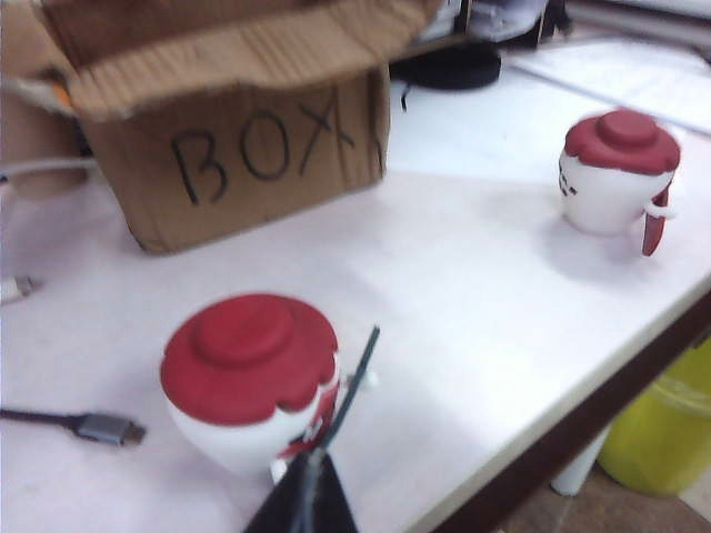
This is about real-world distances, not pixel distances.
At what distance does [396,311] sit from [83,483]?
0.559ft

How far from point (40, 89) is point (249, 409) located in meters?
0.151

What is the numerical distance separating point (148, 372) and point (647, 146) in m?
0.304

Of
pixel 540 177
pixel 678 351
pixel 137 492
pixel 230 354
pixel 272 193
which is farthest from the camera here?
pixel 540 177

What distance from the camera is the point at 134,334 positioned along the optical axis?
0.284 meters

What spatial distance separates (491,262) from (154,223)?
0.706 ft

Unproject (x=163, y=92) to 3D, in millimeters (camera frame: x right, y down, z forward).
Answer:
(-87, -76, 219)

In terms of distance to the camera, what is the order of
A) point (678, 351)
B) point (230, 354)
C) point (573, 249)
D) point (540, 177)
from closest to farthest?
1. point (230, 354)
2. point (678, 351)
3. point (573, 249)
4. point (540, 177)

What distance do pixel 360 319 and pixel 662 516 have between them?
849 millimetres

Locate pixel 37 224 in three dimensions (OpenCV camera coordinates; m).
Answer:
(-0.242, -0.032, 0.374)

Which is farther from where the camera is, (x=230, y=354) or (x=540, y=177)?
(x=540, y=177)

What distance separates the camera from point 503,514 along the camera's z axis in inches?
8.67

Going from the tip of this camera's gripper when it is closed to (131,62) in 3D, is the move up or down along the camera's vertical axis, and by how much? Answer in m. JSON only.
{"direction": "up", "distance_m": 0.135}

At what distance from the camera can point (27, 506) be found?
0.689 ft

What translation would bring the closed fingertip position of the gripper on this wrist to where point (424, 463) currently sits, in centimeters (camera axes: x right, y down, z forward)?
(3.5, 4.6, 12.3)

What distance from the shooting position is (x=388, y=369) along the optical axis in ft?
0.845

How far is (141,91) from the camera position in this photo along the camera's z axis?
22.1 cm

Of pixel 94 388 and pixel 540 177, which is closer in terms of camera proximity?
pixel 94 388

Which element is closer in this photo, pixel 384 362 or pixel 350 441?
pixel 350 441

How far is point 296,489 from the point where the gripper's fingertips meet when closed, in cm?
1.0

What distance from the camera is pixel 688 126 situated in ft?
1.511

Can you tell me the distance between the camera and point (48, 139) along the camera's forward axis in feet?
1.254

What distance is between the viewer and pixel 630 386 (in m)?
0.272

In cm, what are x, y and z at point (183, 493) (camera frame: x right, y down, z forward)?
(-7.6, 9.5, 21.2)

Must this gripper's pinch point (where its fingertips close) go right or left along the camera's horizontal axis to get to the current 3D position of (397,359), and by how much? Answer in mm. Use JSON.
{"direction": "right", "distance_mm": 26}

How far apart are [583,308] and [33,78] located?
0.304 metres

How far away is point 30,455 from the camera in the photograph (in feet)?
0.751
